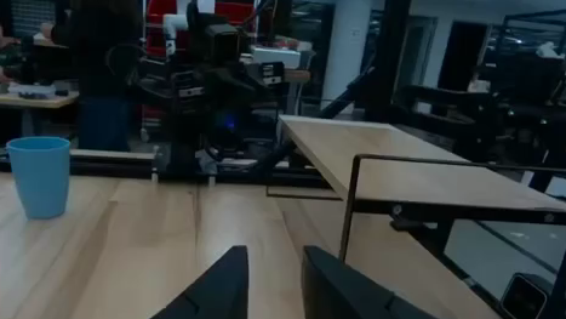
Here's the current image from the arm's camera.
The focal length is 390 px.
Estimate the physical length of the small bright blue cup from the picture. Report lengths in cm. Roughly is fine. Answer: 12cm
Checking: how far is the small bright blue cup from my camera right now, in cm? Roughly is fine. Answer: 52cm
